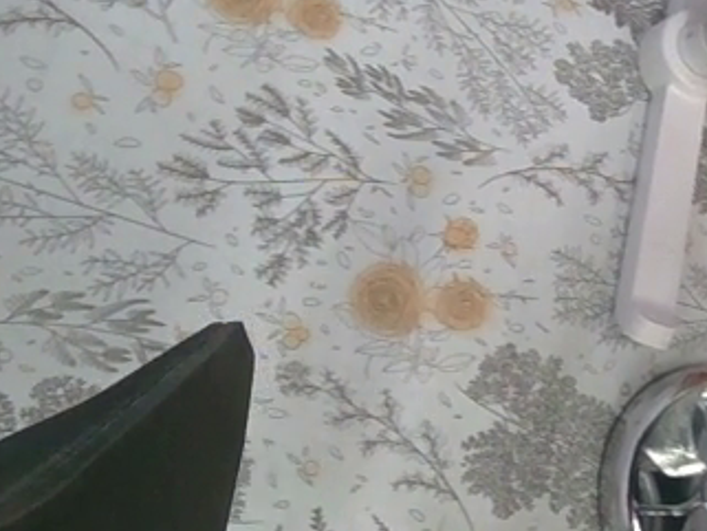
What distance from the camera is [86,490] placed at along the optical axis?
97 millimetres

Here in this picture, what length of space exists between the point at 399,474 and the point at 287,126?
0.188 meters

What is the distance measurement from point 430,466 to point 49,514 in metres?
0.410

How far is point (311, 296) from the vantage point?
49.0 cm

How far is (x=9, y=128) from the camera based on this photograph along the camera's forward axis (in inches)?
18.64

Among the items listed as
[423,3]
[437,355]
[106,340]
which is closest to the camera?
[106,340]

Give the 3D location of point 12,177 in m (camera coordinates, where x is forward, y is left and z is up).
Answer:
(0.469, 0.156, 0.042)

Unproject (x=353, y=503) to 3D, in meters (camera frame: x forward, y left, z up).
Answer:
(0.474, -0.002, -0.116)

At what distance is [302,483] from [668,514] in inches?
7.71

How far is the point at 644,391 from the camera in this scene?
0.519m

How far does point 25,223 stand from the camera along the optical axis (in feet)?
1.531

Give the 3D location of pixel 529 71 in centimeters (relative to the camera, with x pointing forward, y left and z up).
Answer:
(54.7, -10.5, 11.4)

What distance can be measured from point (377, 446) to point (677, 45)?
0.964 ft

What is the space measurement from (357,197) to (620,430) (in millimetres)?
191

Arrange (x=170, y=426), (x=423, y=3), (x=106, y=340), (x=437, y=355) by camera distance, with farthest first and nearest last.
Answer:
(x=423, y=3) → (x=437, y=355) → (x=106, y=340) → (x=170, y=426)

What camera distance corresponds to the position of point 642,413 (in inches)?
19.96

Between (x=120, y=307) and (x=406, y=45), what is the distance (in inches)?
8.22

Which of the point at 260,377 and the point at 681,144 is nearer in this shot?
the point at 260,377

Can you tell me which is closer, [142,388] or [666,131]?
[142,388]

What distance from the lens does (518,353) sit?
0.510 meters

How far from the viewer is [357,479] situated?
477 mm

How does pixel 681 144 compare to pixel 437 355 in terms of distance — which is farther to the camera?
pixel 681 144

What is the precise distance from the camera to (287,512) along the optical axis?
1.531 ft
